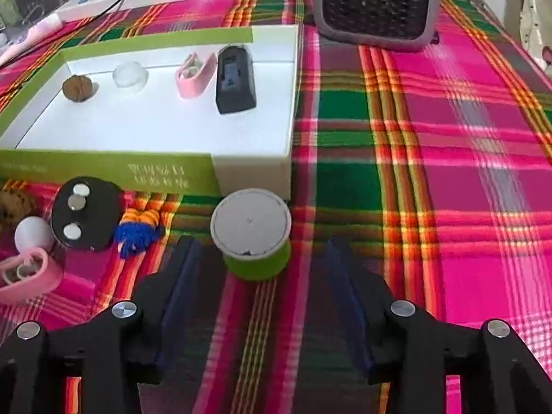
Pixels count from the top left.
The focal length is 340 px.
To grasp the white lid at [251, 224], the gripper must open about 34 millimetres.
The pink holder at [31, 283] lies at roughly 139 millimetres from the camera.
